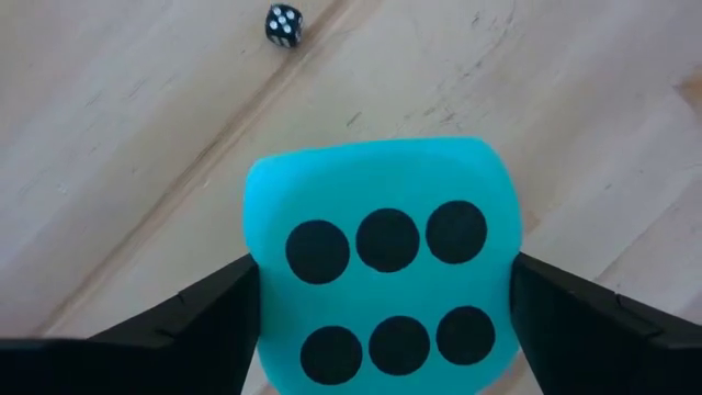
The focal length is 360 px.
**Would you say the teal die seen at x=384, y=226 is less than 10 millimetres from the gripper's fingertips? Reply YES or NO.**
NO.

